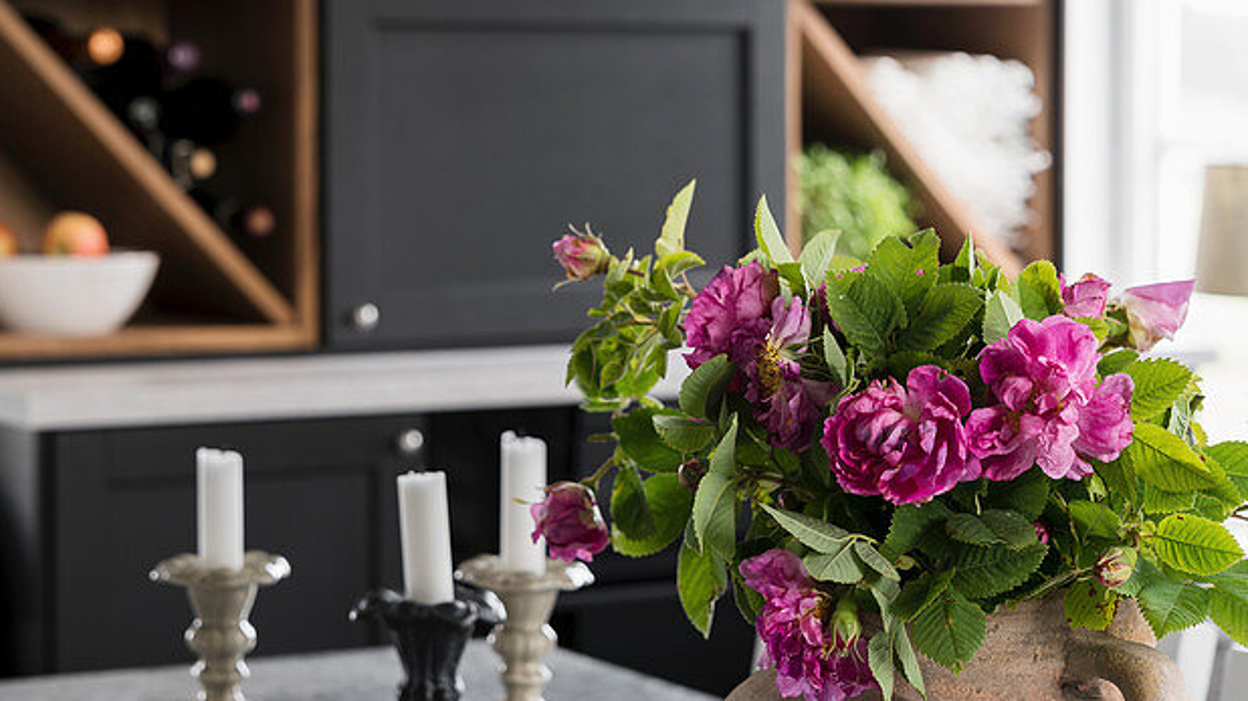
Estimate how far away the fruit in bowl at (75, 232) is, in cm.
339.8
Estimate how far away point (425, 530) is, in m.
1.603
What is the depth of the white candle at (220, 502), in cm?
172.7
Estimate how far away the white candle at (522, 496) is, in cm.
169.1
